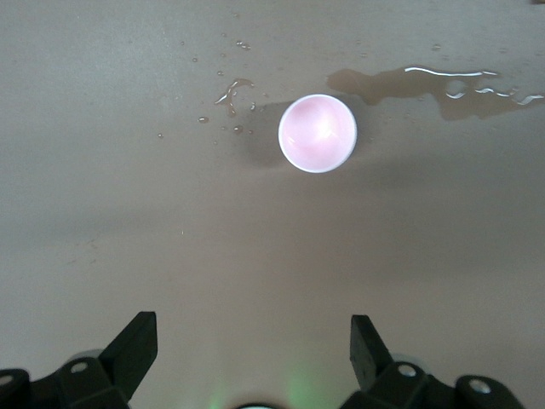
- Fingers up or down in cam image for the puddle at <456, 91>: up
- fingertip plane to the small round light-pink plastic cup at <317, 129> (inches): 8.0
- remaining fingertip advance to the puddle at <456, 91> (inches): 9.8
- the small round light-pink plastic cup at <317, 129> side relative to gripper (left/right): right
